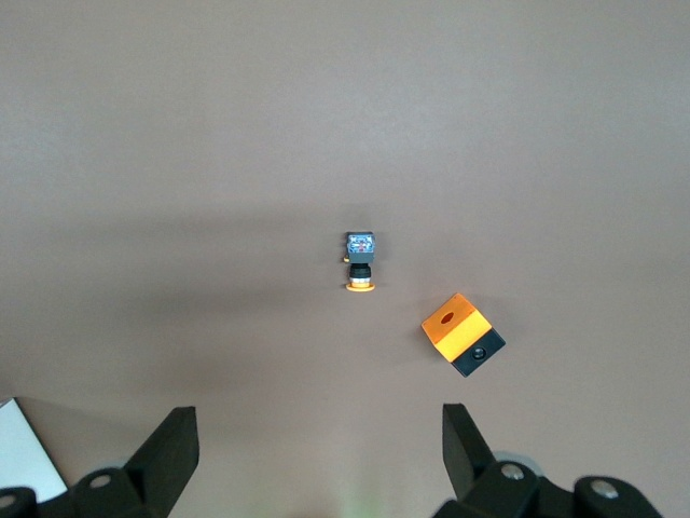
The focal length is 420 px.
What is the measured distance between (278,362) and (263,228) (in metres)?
0.195

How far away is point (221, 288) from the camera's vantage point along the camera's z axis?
57.1 cm

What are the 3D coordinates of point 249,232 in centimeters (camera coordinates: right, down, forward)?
(-13.0, -3.7, 55.5)

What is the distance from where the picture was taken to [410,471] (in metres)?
0.660

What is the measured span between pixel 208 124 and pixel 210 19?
0.120 meters

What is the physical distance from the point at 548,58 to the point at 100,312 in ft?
2.224

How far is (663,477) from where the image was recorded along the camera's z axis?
69.2cm

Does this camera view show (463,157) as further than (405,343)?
No

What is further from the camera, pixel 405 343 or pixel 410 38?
pixel 405 343

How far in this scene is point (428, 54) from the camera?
515mm

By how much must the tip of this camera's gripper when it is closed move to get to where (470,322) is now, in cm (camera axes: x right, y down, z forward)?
(16.6, 1.8, 36.1)

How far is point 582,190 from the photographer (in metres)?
0.567

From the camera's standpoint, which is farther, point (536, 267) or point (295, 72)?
point (536, 267)

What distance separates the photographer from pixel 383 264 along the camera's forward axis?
57.7cm

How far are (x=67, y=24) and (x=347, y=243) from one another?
16.48 inches

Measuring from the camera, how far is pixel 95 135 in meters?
0.514

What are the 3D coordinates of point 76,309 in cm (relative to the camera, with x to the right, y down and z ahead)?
(-37.0, 6.6, 56.4)

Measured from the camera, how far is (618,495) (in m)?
0.092

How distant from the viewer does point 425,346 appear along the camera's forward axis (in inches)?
24.00

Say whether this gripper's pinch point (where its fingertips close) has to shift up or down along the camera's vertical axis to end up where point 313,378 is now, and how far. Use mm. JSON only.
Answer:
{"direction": "down", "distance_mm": 112}

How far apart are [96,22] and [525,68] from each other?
523mm

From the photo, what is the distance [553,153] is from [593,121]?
0.214 ft

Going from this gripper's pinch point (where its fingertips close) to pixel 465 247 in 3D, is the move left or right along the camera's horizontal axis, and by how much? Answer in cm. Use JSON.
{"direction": "right", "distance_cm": 17.3}

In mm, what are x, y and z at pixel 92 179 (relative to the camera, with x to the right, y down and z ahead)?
(-325, -103, 526)

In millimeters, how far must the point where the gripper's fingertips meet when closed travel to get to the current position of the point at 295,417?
496
